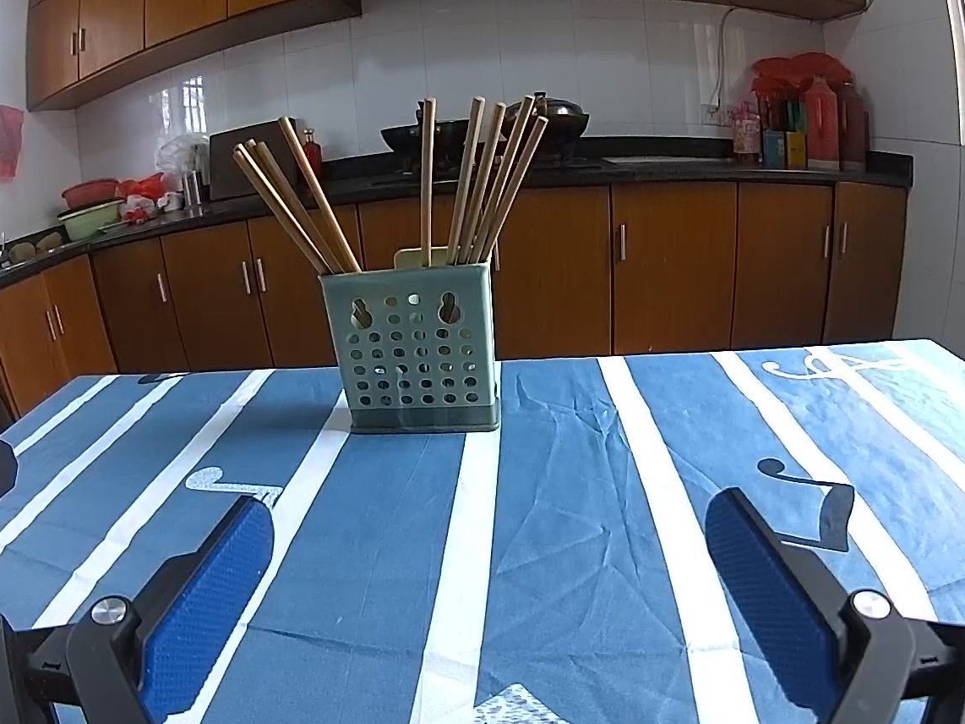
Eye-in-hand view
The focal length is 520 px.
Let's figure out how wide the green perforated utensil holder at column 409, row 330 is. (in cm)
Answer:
around 12.9 cm
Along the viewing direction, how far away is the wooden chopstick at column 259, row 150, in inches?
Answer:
around 12.5 in
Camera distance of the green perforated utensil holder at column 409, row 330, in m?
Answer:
around 0.404 m
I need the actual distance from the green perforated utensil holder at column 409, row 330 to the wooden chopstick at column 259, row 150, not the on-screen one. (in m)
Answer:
around 0.178 m
